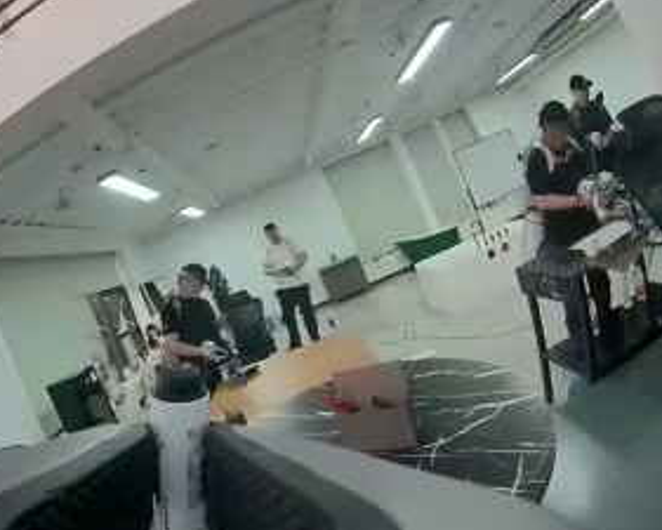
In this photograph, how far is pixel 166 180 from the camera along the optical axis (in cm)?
414.4

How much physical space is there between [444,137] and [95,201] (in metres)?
6.078

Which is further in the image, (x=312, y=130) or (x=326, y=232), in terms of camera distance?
(x=326, y=232)

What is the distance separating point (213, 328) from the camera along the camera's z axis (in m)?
2.583

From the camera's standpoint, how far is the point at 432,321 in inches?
180.08

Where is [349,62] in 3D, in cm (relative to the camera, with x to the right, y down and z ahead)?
(31.5, -207.7, 357.0)

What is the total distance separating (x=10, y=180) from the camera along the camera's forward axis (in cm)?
207.2

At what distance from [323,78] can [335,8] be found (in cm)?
116.9

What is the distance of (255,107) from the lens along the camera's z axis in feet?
11.497

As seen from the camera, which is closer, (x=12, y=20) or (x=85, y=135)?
(x=12, y=20)

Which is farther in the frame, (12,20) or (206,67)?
(206,67)

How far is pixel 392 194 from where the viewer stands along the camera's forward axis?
6774mm

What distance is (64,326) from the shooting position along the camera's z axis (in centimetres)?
357.2

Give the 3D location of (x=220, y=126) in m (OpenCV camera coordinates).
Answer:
(-1.098, -1.498, 3.526)

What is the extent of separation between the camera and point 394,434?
802 millimetres

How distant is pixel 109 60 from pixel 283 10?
4.373 ft

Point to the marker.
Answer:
(180, 526)

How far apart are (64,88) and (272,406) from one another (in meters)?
2.031
